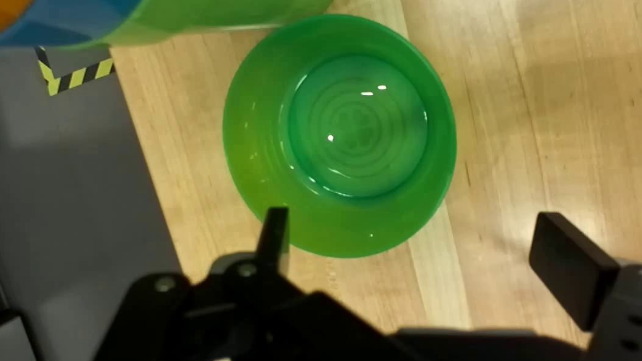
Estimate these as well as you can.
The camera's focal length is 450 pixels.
Say the depth of pixel column 52, row 72. A rough figure will do. Roughly 1.61 metres.
Depth to pixel column 67, row 229, please. A rough figure will do. Roughly 1.81 metres.
How far from the camera would you say pixel column 291, row 107 is? A rough figure will do. Roughly 0.27 metres.
Can you tell how far pixel column 475, row 217 is from the camera? A rough figure will do. Roughly 0.25 metres.
